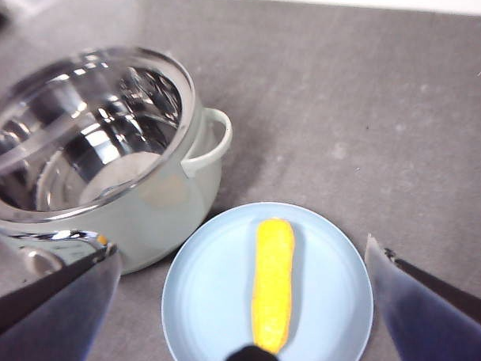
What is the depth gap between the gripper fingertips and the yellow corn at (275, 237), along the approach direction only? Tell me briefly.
It's 19.4 cm.

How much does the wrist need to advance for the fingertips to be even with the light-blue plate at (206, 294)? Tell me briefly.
Around 18.4 cm to go.

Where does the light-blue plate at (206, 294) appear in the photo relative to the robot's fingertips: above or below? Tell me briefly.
The light-blue plate at (206, 294) appears below the robot's fingertips in the photo.

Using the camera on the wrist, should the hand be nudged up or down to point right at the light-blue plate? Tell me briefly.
Move down in the image.

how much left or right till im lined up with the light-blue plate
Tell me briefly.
Looks like 3.9 cm to the left.

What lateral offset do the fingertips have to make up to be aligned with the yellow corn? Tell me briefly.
Close to 3.0 cm to the right.

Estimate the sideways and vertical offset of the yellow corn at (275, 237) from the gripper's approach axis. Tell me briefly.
Shift 3.0 cm to the right and 10.4 cm down.

